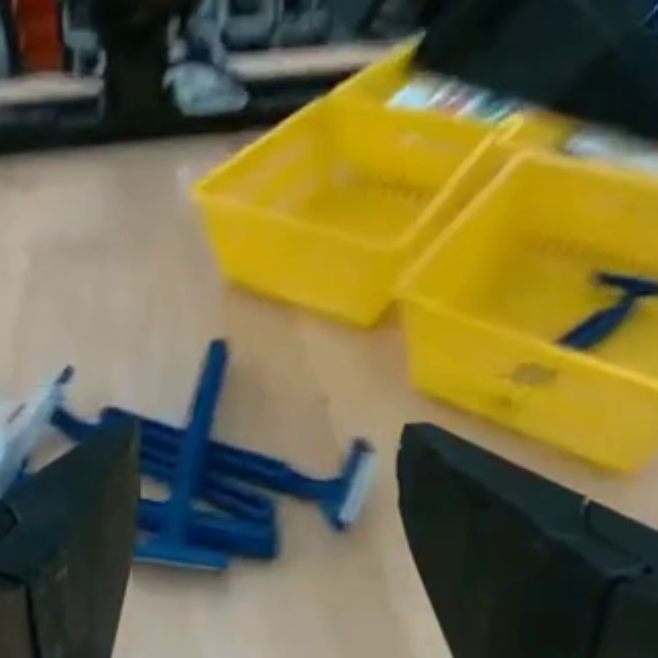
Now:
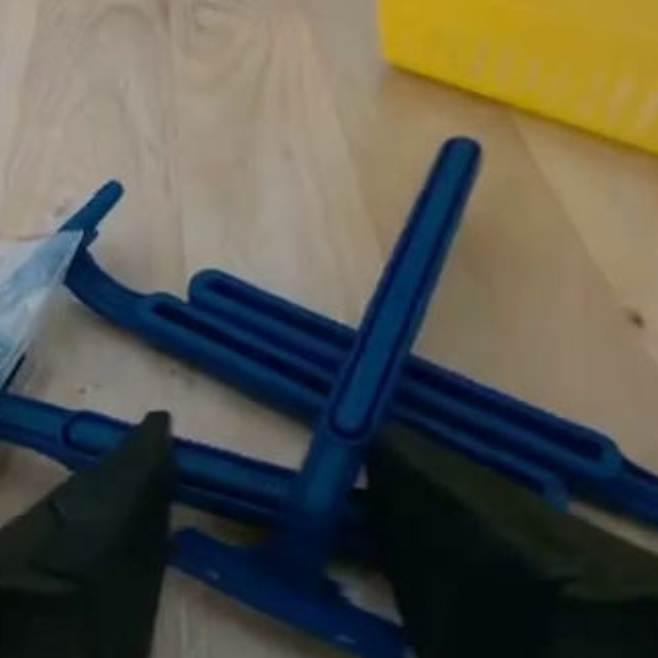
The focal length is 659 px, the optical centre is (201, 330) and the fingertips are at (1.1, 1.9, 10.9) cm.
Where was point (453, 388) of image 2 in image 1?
[231, 447]
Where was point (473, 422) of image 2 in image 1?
[236, 463]
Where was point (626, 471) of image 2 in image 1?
[291, 475]
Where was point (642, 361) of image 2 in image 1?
[324, 419]
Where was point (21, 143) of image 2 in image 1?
[23, 330]
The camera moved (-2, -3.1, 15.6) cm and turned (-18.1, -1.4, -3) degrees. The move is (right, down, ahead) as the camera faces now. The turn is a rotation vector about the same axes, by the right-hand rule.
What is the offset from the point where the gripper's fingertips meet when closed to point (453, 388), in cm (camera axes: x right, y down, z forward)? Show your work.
In image 1: (231, 447)
Lens distortion: small
Without the rotation = (231, 447) rotated by (18.1, 1.4, 3) degrees = (246, 239)
Shift in x = 246 - 453 = -207 px
Pixels from centre = 246 - 201 = 45 px
Depth = (focal length · move right - pixels from centre · move ahead) / shift = (659 · (-2) - 45 · 15.6) / (-207) = (-1318 - 702) / (-207) = -2020 / (-207) = 9.8 cm
Right of the camera = (x - centre x) · depth / focal length = (453 - 201) · 9.8 / 659 = 3.7 cm
Down from the camera = (y - centre y) · depth / focal length = (388 - 330) · 9.8 / 659 = 0.9 cm
From the fingertips = (right, down, depth) - fingertips = (3.7, 0.9, 9.8) - (1.1, 1.9, 10.9) = (2.6, -1.0, -1.1) cm
Between the fingers? maybe
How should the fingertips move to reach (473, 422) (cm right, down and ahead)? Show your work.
In image 1: (236, 463)
Lens distortion: small
Without the rotation = (236, 463) rotated by (18.1, 1.4, 3) degrees = (250, 255)
Shift in x = 250 - 473 = -223 px
Pixels from centre = 250 - 201 = 49 px
Depth = (focal length · move right - pixels from centre · move ahead) / shift = (659 · (-2) - 49 · 15.6) / (-223) = (-1318 - 764.4) / (-223) = -2082.4 / (-223) = 9.3 cm
Right of the camera = (x - centre x) · depth / focal length = (473 - 201) · 9.3 / 659 = 3.8 cm
Down from the camera = (y - centre y) · depth / focal length = (422 - 330) · 9.3 / 659 = 1.3 cm
From the fingertips = (right, down, depth) - fingertips = (3.8, 1.3, 9.3) - (1.1, 1.9, 10.9) = (2.7, -0.6, -1.6) cm
Between the fingers? maybe
